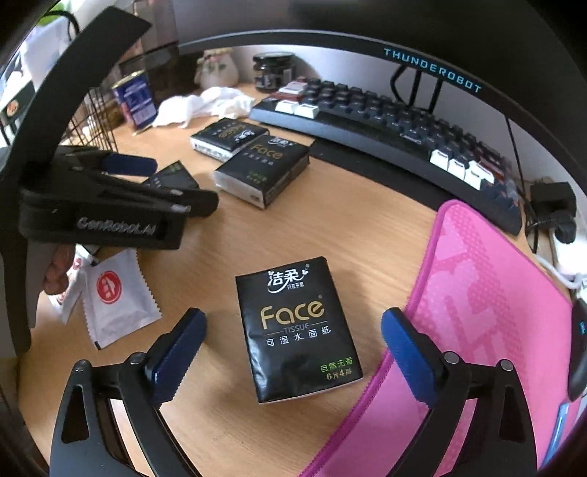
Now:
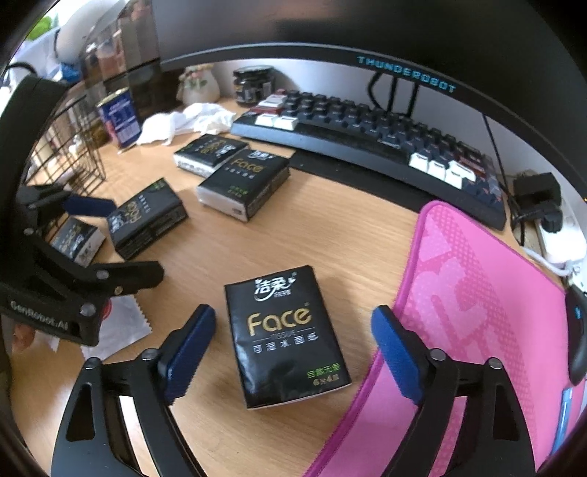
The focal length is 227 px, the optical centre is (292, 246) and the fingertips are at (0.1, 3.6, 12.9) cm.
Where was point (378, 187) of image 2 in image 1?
[397, 182]
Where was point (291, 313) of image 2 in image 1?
[304, 306]
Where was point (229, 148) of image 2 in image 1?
[248, 133]
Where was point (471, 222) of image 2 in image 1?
[487, 225]
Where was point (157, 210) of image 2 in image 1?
[172, 193]
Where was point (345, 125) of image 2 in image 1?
[367, 117]
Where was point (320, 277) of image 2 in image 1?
[335, 270]
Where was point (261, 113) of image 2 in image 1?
[281, 100]
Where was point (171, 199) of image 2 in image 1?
[188, 183]
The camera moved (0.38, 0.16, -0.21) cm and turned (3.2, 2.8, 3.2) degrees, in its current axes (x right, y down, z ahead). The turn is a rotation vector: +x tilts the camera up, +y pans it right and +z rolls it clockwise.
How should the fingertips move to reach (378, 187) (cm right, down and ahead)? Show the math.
Match in image 1: (397, 182)
Lens distortion: too large to triangulate
Depth by eye ≈ 18.0 cm
Right of the camera ≈ 7.3 cm
Down from the camera ≈ -5.1 cm
From the fingertips = (right, down, depth) - fingertips = (7.3, -5.1, 18.0) - (0.1, 3.6, 12.9) = (7.2, -8.7, 5.1) cm
Is that point where the fingertips would close? no
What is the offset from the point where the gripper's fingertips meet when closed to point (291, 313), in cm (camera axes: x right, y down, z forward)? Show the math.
Match in image 1: (304, 306)
Lens distortion: small
Without the rotation = (304, 306) rotated by (-3.2, -2.8, -3.2) degrees = (297, 319)
Parallax in x = 297 - 291 = 6 px, too small to triangulate
Depth by eye ≈ 9.8 cm
Right of the camera = (x - centre x) × depth / focal length = (291 - 292) × 9.8 / 227 = 0.0 cm
Down from the camera = (y - centre y) × depth / focal length = (313 - 246) × 9.8 / 227 = 2.9 cm
From the fingertips = (right, down, depth) - fingertips = (0.0, 2.9, 9.8) - (0.1, 3.6, 12.9) = (-0.1, -0.7, -3.1) cm
Is that point where the fingertips would close? maybe
